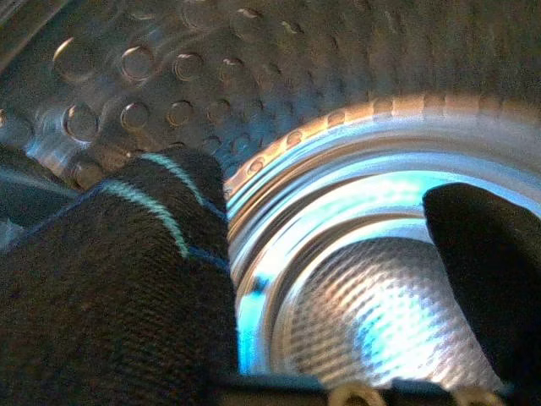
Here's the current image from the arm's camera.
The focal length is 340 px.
Between the spot at (192, 180) and the spot at (311, 299), the greater distance from the camera belongs to the spot at (311, 299).
Out of the spot at (183, 368) and the spot at (407, 137), the one further from the camera is the spot at (407, 137).
The spot at (192, 180) lies at a distance from the spot at (407, 137) of about 46.1 cm.
From the lens, the spot at (314, 154) is about 47.7 cm away.
Seen from the camera, of the spot at (282, 265) and the spot at (95, 393) the further one is the spot at (282, 265).
